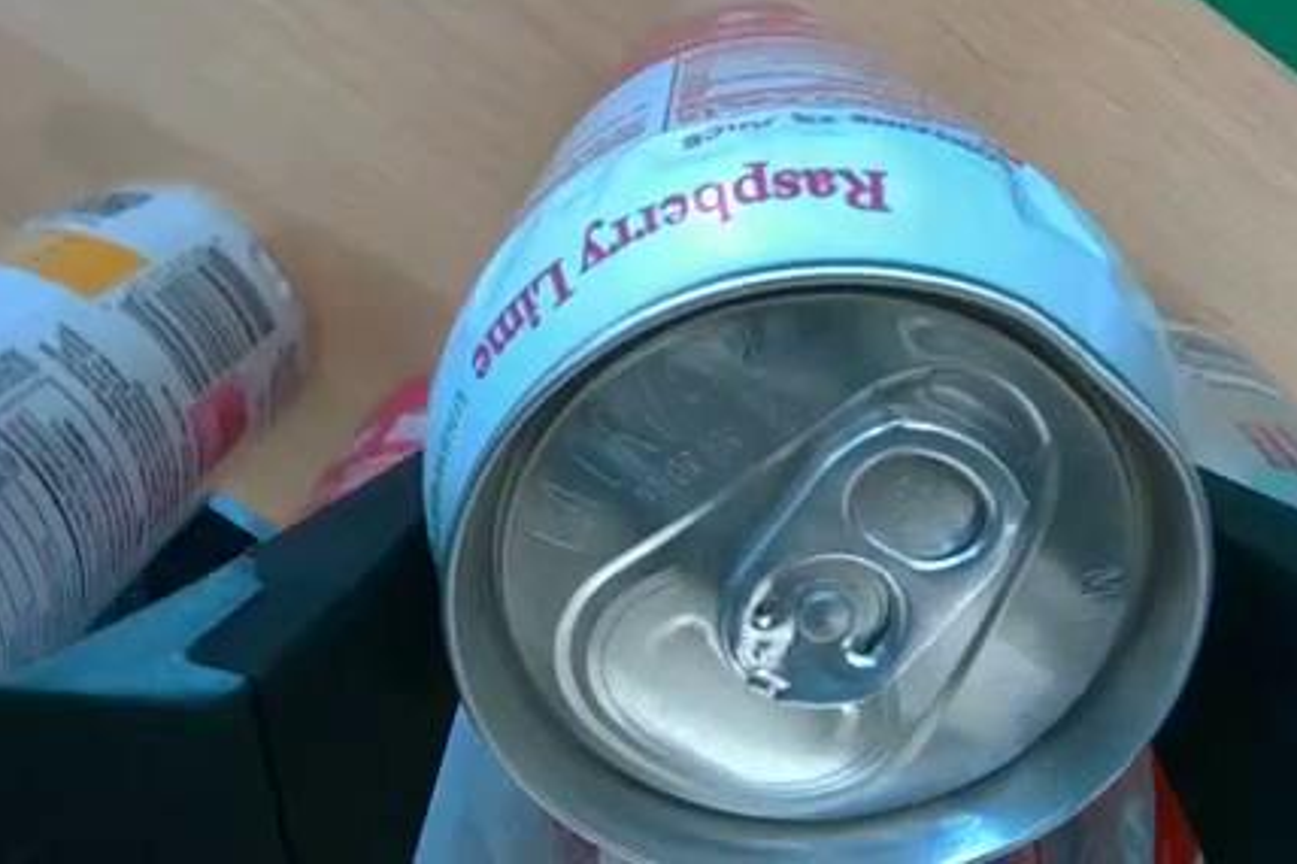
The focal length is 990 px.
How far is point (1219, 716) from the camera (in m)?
0.081
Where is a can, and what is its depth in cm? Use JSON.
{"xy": [822, 529], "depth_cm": 6.9}
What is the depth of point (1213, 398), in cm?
15.3
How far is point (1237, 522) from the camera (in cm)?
8.1
